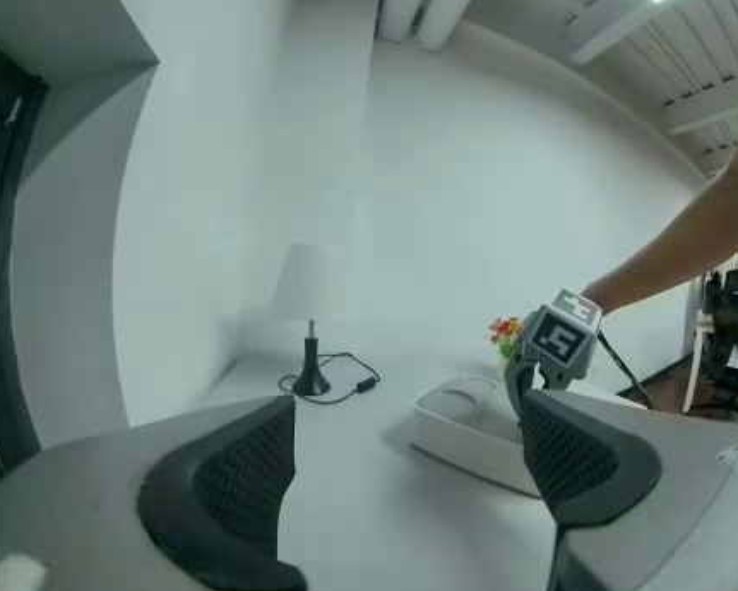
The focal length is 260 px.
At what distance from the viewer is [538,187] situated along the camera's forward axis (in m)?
1.213

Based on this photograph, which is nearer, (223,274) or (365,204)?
(223,274)

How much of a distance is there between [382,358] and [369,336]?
0.285 m

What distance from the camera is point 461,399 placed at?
448mm

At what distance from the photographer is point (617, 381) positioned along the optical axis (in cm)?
151.0

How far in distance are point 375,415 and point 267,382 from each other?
0.314m

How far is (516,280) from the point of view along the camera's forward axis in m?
1.260

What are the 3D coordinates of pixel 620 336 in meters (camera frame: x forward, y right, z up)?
(1.454, 1.903, -0.387)

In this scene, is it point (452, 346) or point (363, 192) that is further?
point (452, 346)

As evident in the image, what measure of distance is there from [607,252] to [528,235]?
2.528 feet

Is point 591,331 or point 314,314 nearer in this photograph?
point 591,331

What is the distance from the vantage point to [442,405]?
1.427ft

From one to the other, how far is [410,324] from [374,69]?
1312 mm

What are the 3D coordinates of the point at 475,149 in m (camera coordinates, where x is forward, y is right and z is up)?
(1.146, 0.545, 0.761)

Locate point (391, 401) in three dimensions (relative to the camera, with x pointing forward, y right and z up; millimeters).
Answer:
(615, 50, -259)

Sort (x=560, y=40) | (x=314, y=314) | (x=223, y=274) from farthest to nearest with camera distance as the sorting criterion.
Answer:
(x=560, y=40) → (x=223, y=274) → (x=314, y=314)

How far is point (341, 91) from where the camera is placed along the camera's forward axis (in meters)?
0.846

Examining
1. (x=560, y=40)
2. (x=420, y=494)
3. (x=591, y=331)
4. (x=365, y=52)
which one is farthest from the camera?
(x=560, y=40)

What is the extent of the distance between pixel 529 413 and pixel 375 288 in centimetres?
109.3

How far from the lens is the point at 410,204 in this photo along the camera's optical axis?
1.145m

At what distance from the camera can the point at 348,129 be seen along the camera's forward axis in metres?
0.869

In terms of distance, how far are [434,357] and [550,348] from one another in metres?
0.683

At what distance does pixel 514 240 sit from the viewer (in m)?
1.232
